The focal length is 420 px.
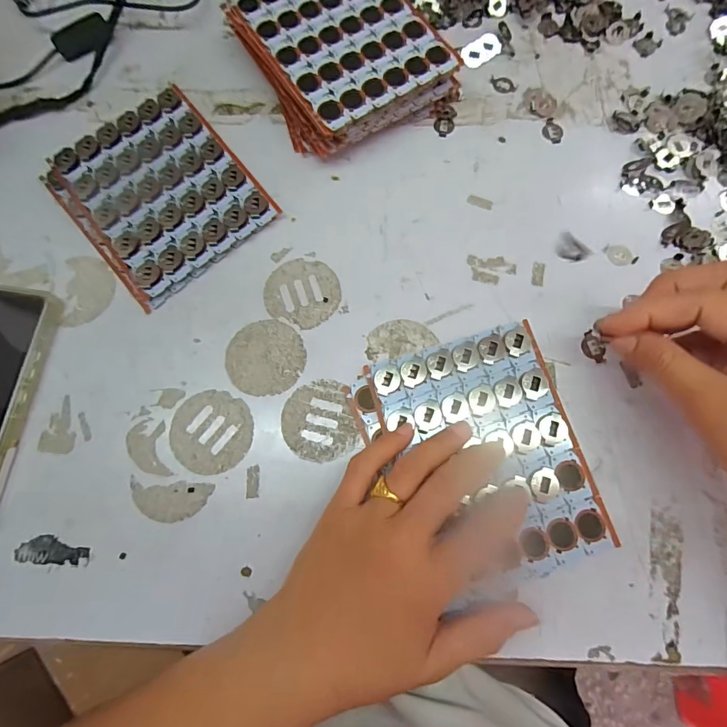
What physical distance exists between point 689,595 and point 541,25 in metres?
0.447

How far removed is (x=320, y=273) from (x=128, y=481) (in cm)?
18.8

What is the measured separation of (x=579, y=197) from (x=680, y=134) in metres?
0.100

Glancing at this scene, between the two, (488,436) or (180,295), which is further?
(180,295)

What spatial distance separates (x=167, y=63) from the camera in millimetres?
364

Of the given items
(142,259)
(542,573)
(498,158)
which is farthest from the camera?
(498,158)

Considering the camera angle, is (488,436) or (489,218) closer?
(488,436)

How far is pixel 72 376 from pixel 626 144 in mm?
448

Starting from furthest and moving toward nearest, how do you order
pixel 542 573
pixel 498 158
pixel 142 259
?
pixel 498 158, pixel 142 259, pixel 542 573

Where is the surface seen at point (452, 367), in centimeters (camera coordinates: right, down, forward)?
(5.9, 0.3, 27.5)

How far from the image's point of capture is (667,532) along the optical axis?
254mm

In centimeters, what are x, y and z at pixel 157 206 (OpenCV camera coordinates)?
(-15.3, -11.7, 31.0)

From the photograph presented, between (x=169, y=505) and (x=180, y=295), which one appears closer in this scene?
(x=169, y=505)

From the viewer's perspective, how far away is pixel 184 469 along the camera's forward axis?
0.882ft

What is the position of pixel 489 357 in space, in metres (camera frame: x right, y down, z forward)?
(0.084, -0.004, 0.276)

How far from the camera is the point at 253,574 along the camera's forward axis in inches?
9.96

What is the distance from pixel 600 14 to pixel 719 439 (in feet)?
1.208

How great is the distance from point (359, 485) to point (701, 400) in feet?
0.595

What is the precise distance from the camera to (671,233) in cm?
30.4

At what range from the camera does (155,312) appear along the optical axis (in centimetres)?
29.9

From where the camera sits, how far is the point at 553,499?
256mm

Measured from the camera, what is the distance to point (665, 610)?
244 mm

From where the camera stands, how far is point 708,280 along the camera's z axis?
22.2cm
